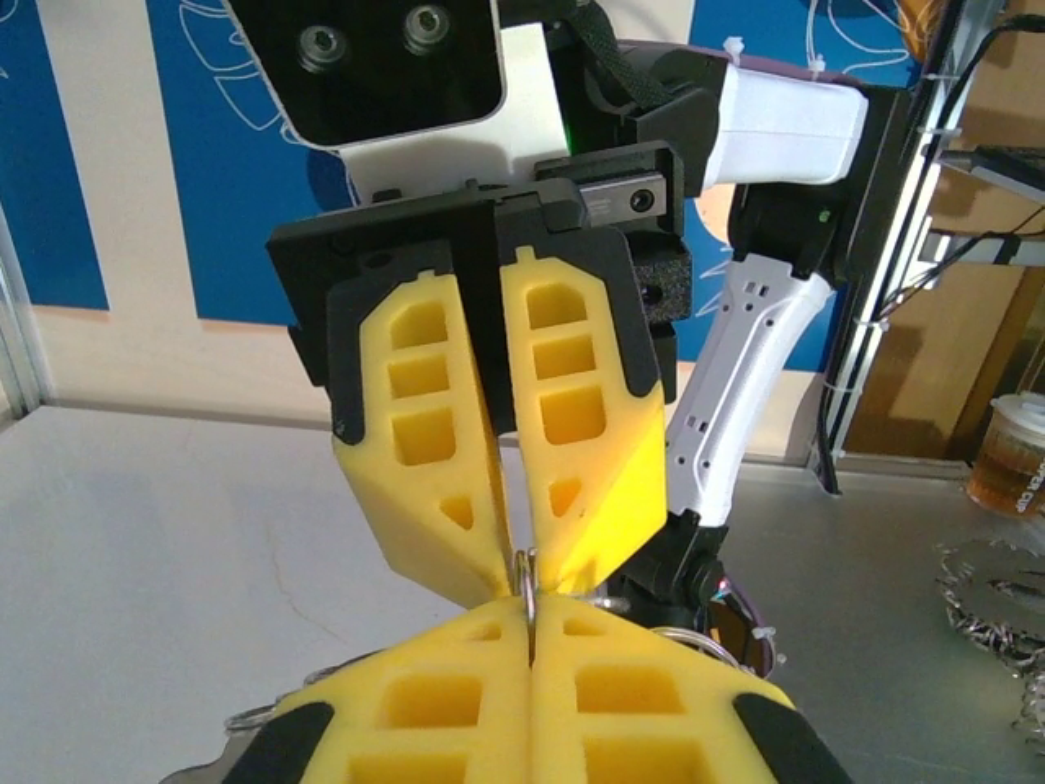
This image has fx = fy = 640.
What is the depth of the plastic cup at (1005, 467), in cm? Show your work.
Physical span ≈ 13.9 cm
Endpoints: (1005, 396), (1005, 513)
Span in the image = 513 - 396 = 117 px
Distance = focal length · physical span / span in the image = 640 · 13.9 / 117 = 76.0 cm
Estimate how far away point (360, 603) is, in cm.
57.0
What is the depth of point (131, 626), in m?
0.529
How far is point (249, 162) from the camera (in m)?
0.703
